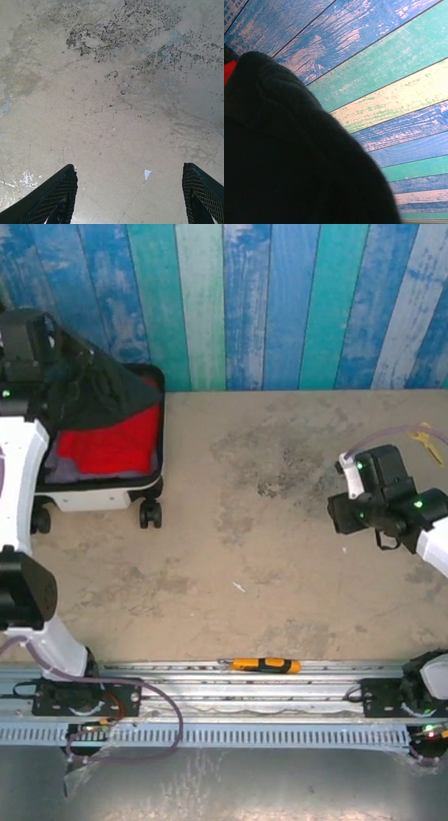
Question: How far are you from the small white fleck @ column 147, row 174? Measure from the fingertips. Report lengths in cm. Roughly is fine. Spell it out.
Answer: sixteen centimetres

